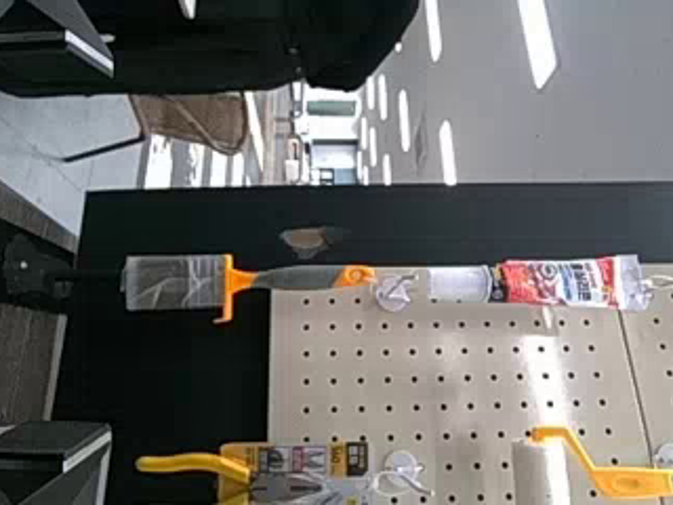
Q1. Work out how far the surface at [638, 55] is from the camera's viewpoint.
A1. 1.69 metres

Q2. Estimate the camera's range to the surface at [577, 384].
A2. 0.50 metres

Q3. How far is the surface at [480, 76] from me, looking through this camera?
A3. 2.39 metres

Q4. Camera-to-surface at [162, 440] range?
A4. 0.52 metres

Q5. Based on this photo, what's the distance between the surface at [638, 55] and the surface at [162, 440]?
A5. 2.02 metres

